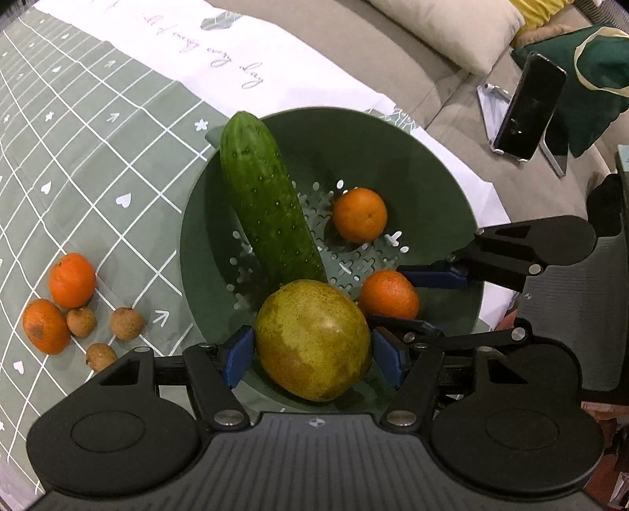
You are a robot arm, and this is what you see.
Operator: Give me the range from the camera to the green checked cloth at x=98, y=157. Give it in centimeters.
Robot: Maybe 21 centimeters.
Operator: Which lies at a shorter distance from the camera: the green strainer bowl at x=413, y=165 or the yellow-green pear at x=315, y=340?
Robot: Pretty sure it's the yellow-green pear.
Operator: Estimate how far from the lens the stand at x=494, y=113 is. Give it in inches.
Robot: The camera is 13 inches from the stand at x=494, y=113.
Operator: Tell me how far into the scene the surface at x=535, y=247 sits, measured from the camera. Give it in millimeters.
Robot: It's about 131 millimeters away.
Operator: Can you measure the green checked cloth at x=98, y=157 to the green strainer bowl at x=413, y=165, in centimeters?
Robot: It comes to 28 centimeters.
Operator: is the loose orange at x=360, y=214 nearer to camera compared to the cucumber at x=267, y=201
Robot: no
